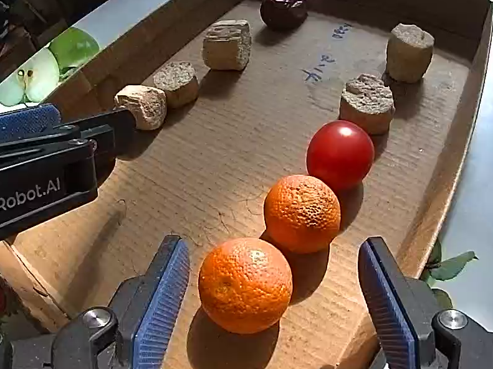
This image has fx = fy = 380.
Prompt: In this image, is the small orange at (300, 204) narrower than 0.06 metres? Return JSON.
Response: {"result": true}

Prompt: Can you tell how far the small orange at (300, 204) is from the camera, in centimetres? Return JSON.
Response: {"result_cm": 14.2}

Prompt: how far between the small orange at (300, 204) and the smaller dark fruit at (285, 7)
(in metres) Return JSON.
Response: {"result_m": 0.160}

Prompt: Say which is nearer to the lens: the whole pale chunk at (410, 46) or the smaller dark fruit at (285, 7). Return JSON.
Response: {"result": "whole pale chunk"}

